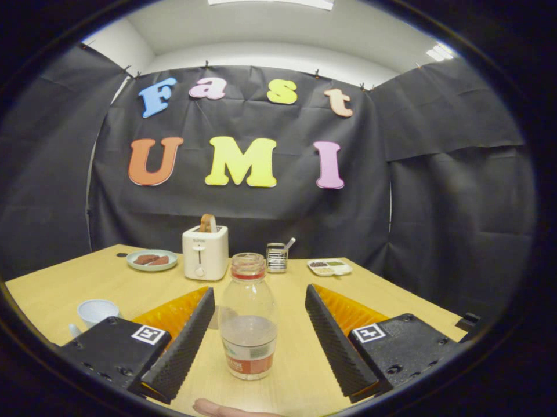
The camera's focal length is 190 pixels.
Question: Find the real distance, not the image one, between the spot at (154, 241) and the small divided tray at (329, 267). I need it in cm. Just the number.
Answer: 78.4

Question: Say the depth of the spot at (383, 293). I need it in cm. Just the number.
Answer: 43.7

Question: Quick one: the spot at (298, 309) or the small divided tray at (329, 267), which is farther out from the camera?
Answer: small divided tray at (329, 267)

